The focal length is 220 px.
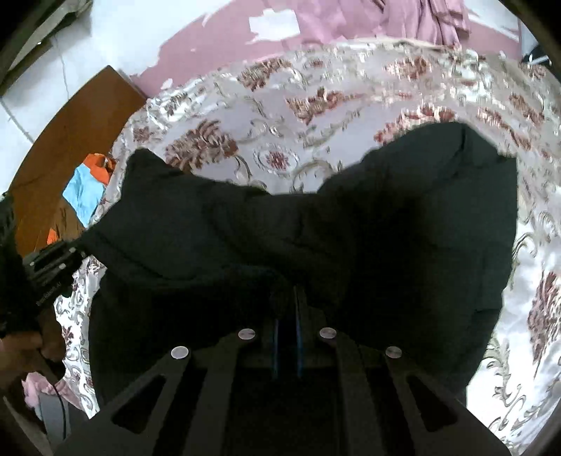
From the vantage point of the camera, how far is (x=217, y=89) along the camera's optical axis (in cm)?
56.6

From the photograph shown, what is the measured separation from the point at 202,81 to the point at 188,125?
43.1 centimetres

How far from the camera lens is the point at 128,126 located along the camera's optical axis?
2.737 feet

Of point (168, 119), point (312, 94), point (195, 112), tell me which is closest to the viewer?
point (312, 94)

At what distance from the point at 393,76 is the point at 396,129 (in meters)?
0.327

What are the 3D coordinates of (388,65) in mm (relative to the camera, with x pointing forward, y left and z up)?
(388, -287, 462)

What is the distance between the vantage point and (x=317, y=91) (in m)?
0.431

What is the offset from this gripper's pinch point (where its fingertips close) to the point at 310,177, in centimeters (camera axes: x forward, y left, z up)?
(16.9, -3.9, 12.2)

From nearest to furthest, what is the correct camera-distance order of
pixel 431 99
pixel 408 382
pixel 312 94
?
pixel 408 382, pixel 431 99, pixel 312 94

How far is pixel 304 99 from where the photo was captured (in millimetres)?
434

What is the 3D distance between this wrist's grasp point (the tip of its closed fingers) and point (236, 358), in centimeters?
6.5

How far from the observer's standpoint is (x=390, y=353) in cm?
6.5

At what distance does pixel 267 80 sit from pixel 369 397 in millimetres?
682

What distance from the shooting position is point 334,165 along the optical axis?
27.0cm

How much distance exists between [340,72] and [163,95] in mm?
875

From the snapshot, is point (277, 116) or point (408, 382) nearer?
point (408, 382)

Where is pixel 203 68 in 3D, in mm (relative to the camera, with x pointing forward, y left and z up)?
(814, 407, 877)

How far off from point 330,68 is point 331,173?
40.9 centimetres

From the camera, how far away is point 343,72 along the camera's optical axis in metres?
0.424

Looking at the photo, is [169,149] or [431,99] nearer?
[431,99]

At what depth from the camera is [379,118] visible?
246 mm

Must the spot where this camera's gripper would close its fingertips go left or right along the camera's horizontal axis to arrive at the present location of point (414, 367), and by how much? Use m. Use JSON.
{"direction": "right", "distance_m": 0.046}

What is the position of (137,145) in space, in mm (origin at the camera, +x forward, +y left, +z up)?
(757, 660, 416)

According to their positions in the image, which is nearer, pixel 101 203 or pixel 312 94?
pixel 312 94

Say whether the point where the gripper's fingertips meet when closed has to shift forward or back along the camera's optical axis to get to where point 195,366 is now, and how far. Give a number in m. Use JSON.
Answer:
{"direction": "back", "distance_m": 0.065}

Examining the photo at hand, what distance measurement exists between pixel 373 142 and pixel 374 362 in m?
0.250

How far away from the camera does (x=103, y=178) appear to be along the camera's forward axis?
0.670 meters
